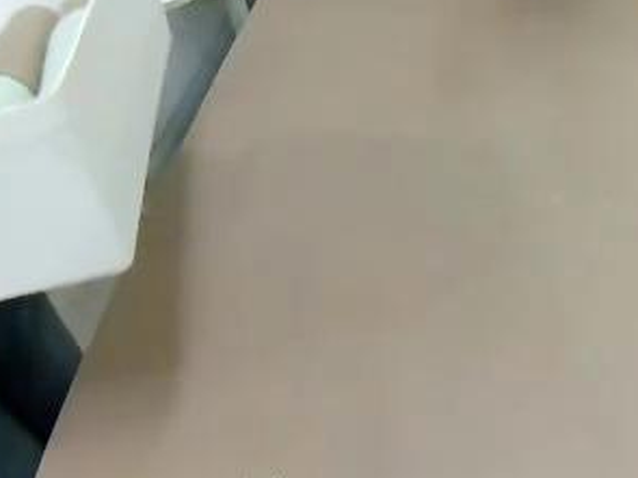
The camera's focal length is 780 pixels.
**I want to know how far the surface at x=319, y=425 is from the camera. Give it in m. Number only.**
0.546

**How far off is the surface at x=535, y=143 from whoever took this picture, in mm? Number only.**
685

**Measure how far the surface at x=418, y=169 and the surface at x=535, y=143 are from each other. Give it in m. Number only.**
0.109

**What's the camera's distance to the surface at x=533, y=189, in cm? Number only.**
64.6

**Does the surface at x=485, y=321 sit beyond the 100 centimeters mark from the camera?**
no

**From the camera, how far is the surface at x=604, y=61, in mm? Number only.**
747

